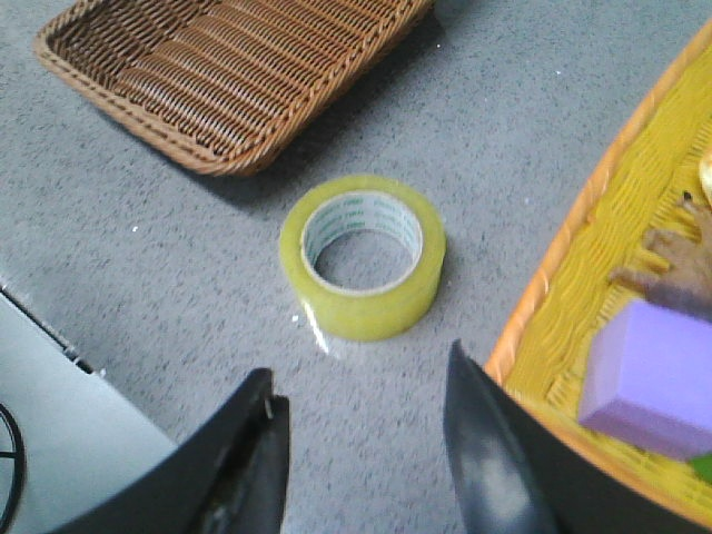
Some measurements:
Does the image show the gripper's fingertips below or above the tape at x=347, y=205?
below
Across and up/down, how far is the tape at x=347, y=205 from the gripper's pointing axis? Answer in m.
0.009 left, 0.034 down
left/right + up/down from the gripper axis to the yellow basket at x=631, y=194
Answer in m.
0.189 right, 0.025 down
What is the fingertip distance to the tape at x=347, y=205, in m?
0.286
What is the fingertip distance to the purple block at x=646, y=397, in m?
0.215
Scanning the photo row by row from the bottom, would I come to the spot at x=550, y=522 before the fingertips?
yes
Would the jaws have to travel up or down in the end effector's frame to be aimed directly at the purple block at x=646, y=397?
down
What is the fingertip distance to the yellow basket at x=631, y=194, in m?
0.337
